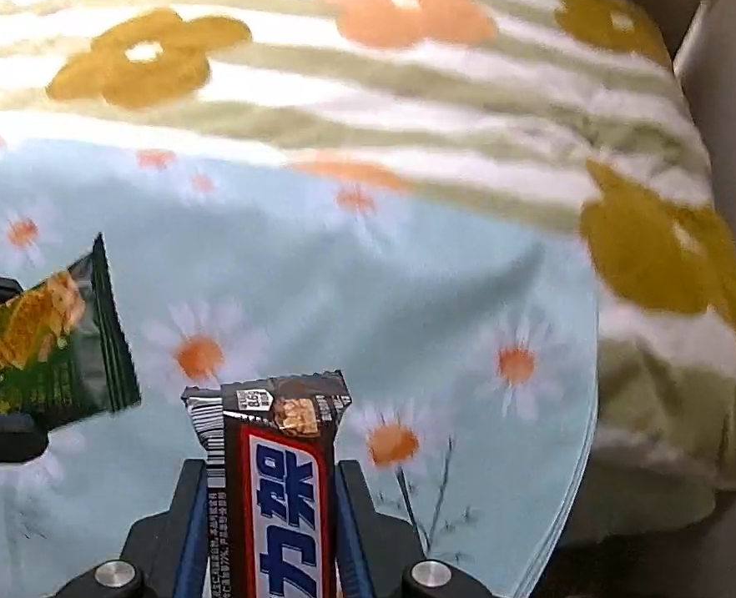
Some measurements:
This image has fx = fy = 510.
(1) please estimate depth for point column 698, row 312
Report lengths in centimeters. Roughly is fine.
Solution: It's roughly 40 cm from the lens.
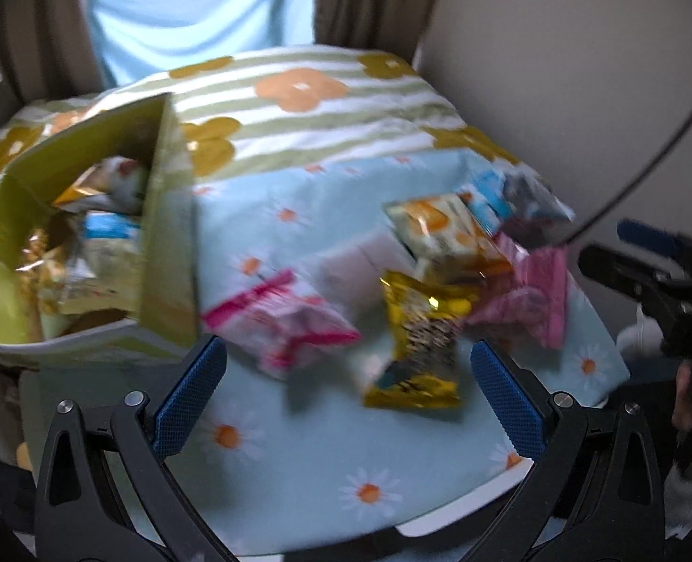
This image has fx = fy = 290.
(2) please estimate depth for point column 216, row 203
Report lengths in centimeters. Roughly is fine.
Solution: It's roughly 31 cm from the lens.
